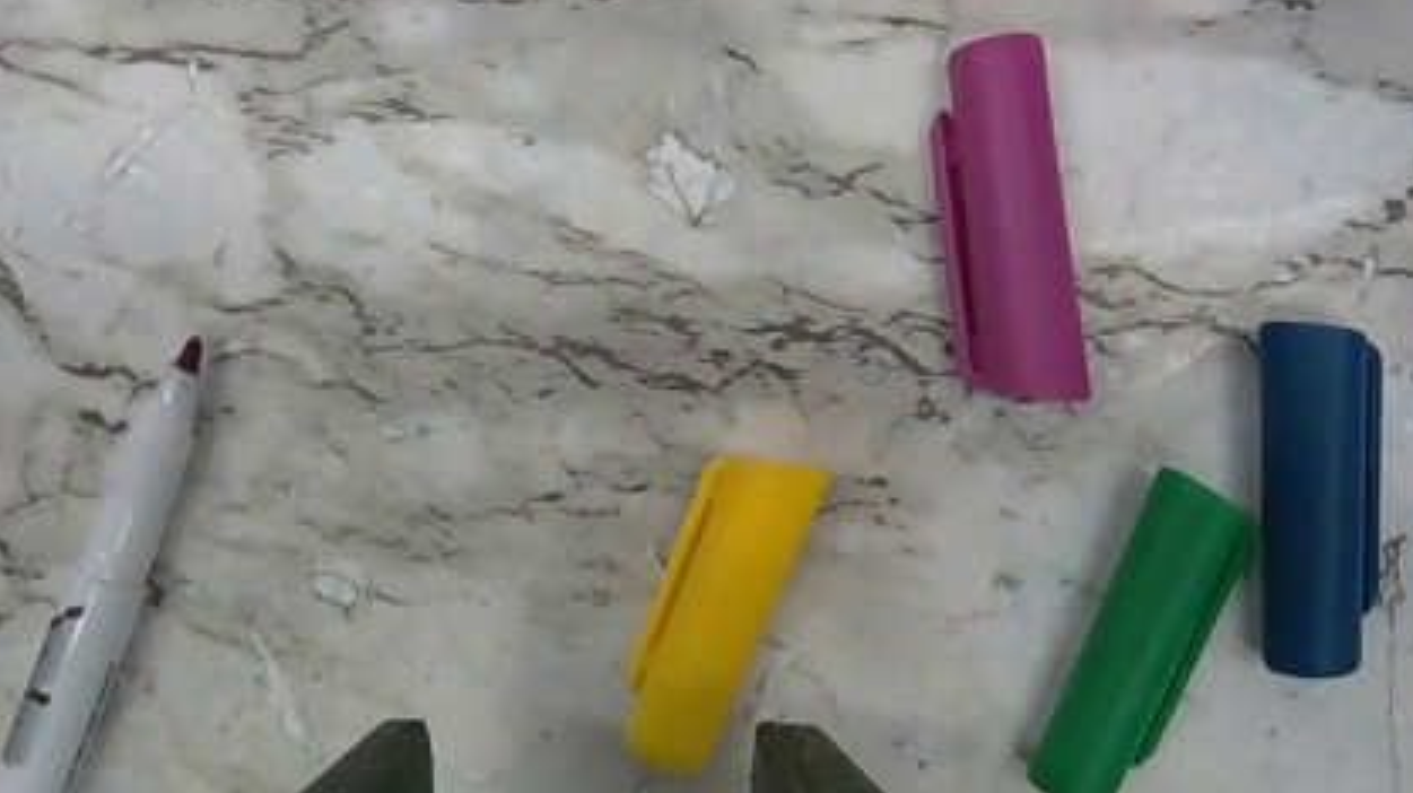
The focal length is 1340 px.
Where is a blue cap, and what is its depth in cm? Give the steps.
Location: (1316, 493)
Opposite edges: (1319, 323), (1319, 676)
Apparent size = 676 - 323 = 353 px
Real size ≈ 4.1 cm
Distance = focal length · real size / apparent size = 1340 · 4.1 / 353 = 15.6 cm
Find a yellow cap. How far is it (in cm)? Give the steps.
Location: (716, 618)
Opposite edges: (644, 760), (774, 458)
Apparent size = √((774 - 644)² + (760 - 458)²) = 329 px
Real size ≈ 4.1 cm
Distance = focal length · real size / apparent size = 1340 · 4.1 / 329 = 16.7 cm
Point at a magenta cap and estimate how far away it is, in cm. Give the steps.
Location: (1011, 218)
Opposite edges: (976, 37), (1026, 400)
Apparent size = √((1026 - 976)² + (400 - 37)²) = 366 px
Real size ≈ 4.1 cm
Distance = focal length · real size / apparent size = 1340 · 4.1 / 366 = 15.0 cm
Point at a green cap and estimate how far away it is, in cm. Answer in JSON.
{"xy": [1140, 635], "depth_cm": 15.7}
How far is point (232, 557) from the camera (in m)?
0.177
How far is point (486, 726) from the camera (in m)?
0.177
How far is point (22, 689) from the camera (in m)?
0.185
